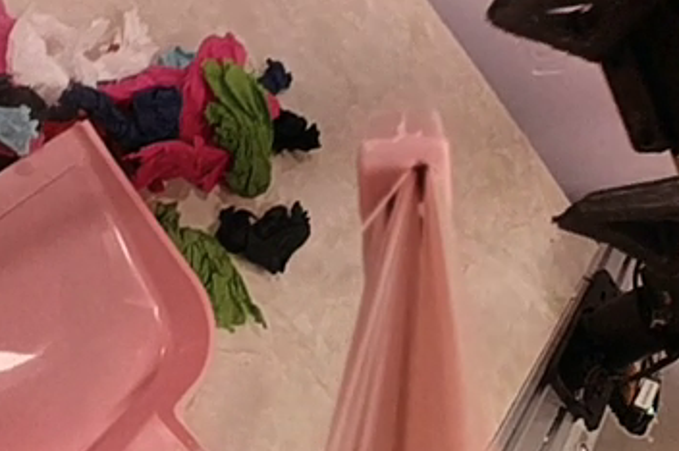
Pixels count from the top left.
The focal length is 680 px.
teleop here, will the green scrap @ <242, 122> fit between the pads at 6.9 centimeters open? Yes
In terms of distance to the camera, which is greater: the green scrap @ <242, 122> or the pink dustpan @ <39, 324>? The green scrap
